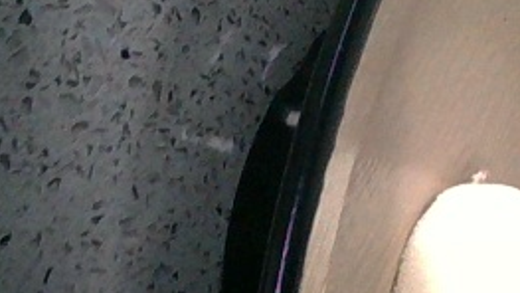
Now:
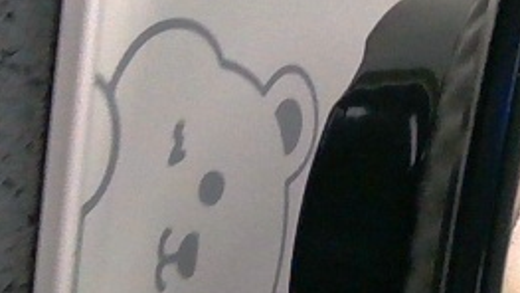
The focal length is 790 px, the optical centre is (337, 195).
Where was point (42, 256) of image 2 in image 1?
out of view
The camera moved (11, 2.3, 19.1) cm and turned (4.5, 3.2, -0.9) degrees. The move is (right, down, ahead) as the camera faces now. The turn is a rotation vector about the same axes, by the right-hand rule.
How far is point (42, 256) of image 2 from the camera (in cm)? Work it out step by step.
Match in image 1: out of view, so can't triangulate
Depth ~ 15.0 cm
